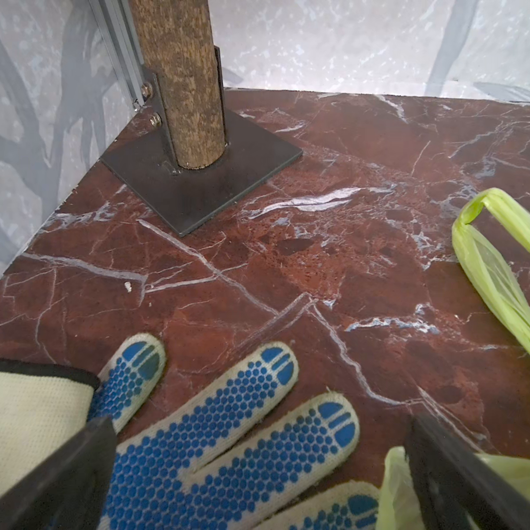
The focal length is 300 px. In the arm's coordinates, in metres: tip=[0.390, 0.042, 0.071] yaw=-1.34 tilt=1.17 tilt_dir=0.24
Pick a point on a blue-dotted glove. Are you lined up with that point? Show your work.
Blue-dotted glove: at (180, 484)
Where the gripper would land if lowered vertically: (264, 460)
Gap right in the picture: about -0.039 m
Gap up in the picture: about -0.008 m
Picture right, in the arm's axes = (cos(yaw), sin(yaw)) = (cos(-1.34), sin(-1.34)) = (0.229, -0.973)
Picture up, in the arm's axes = (-sin(yaw), cos(yaw)) = (0.973, 0.229)
Move = gap right * picture right + gap up * picture up = -0.039 * (0.229, -0.973) + (-0.008) * (0.973, 0.229) = (-0.017, 0.036) m
Goal = tip + move = (0.390, 0.042) + (-0.017, 0.036) = (0.373, 0.078) m
Distance to move = sqrt((-0.017)^2 + 0.036^2) = 0.040 m
Lined up (within 0.02 m)? 0.040 >= 0.02, so no
